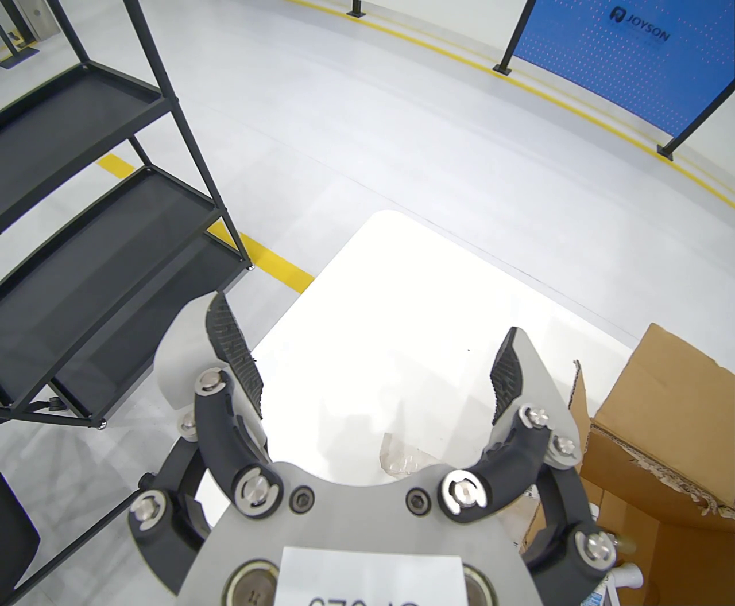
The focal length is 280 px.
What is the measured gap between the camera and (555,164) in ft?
5.334

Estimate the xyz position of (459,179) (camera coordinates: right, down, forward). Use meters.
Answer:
(0.572, -0.716, 1.491)

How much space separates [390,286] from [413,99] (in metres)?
1.872

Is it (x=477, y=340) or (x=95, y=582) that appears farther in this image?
(x=95, y=582)

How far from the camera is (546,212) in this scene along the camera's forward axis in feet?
4.778

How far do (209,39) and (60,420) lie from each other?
2.650m

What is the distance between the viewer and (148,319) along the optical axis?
1001 mm

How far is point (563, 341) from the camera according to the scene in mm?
483

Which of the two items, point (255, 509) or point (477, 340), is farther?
point (477, 340)

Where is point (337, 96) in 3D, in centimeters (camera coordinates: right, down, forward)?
(-11.2, -135.8, 169.8)

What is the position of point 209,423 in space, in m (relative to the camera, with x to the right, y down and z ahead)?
(-0.042, 0.033, 0.077)

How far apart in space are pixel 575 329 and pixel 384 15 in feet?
9.959

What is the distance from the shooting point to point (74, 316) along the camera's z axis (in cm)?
69.7

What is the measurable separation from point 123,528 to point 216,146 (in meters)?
1.695

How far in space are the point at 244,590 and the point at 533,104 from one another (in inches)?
107.96

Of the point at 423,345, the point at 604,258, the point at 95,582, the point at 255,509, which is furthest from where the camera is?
the point at 604,258

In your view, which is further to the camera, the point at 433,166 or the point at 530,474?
the point at 433,166

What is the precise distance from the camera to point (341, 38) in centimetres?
201.4

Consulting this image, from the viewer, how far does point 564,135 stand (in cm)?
176.8

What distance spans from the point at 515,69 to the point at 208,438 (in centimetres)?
306.1

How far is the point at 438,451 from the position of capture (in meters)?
0.391

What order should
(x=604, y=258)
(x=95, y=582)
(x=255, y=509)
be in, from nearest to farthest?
(x=255, y=509) < (x=95, y=582) < (x=604, y=258)

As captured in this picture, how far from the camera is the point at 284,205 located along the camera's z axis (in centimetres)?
131.3
